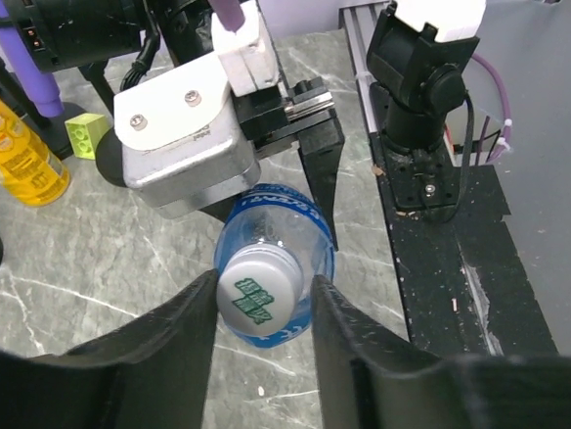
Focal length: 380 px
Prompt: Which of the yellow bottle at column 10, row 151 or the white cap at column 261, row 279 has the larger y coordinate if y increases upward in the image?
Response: the yellow bottle

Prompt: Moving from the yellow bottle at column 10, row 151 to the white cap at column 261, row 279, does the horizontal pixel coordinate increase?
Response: yes

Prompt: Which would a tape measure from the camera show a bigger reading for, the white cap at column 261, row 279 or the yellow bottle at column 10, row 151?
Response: the yellow bottle

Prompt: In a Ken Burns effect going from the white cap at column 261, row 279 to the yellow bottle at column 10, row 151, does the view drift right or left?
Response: left

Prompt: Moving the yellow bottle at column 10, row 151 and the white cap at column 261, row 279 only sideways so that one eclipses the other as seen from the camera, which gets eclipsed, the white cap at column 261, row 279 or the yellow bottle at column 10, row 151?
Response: the yellow bottle

